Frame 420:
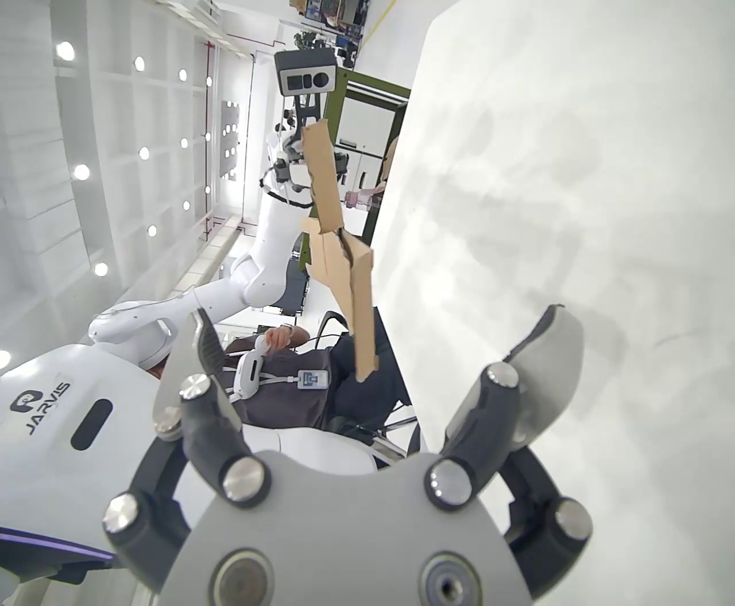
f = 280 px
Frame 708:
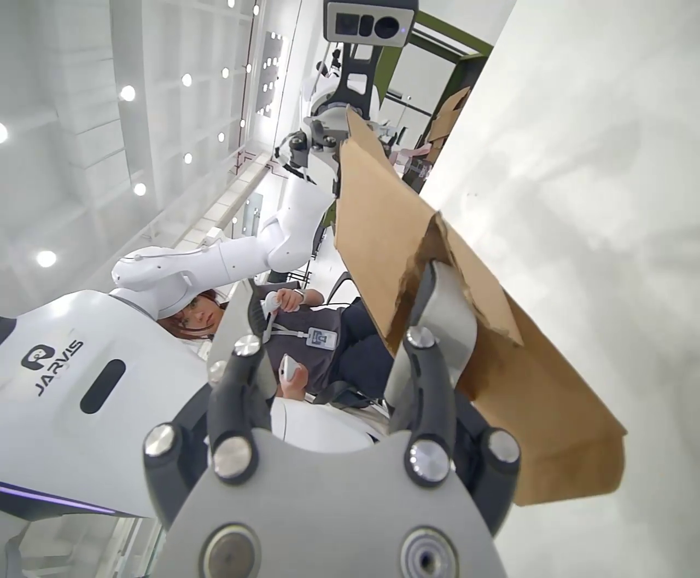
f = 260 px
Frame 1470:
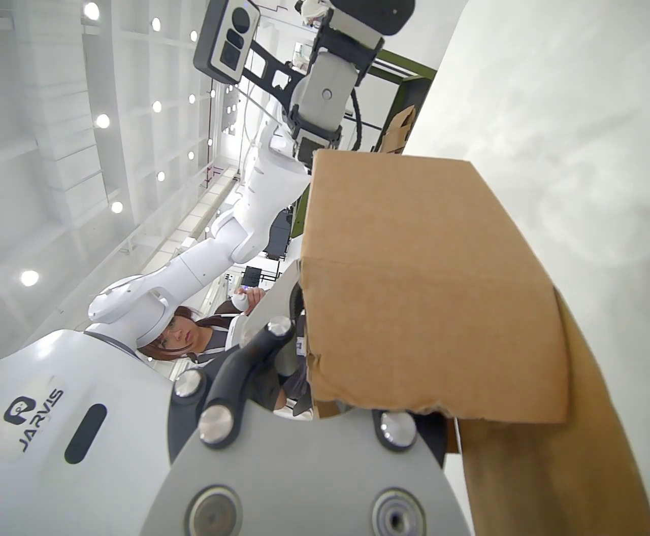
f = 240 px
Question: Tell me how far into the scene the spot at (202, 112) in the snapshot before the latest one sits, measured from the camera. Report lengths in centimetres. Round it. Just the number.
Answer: 548

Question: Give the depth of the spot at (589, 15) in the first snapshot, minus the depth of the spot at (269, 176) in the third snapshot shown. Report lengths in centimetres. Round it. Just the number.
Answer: -20

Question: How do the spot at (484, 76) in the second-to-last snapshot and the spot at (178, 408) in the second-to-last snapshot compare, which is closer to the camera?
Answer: spot at (178, 408) in the second-to-last snapshot

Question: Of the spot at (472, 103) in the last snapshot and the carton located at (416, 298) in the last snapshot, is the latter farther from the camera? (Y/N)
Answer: N

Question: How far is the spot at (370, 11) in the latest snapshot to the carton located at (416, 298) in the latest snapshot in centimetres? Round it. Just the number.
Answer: 20

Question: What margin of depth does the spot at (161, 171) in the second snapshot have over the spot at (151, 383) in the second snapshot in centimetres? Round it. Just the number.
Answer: 468

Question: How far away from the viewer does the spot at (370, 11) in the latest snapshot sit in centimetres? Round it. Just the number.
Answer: 15

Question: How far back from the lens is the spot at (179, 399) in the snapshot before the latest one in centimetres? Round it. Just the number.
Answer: 35

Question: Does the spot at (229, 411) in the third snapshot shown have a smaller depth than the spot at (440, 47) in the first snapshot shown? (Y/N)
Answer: Y

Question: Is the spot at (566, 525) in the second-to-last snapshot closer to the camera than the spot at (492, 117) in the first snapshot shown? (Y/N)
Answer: Y

